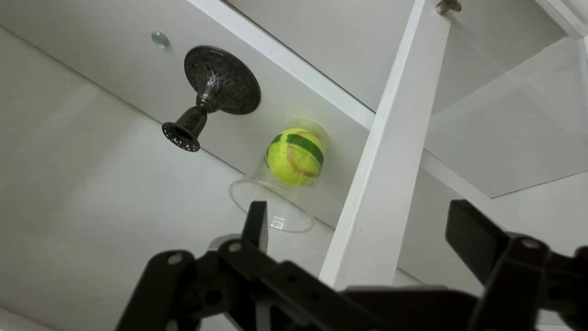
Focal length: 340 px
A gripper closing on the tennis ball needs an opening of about 6 centimetres.
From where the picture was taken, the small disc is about 35 centimetres away.
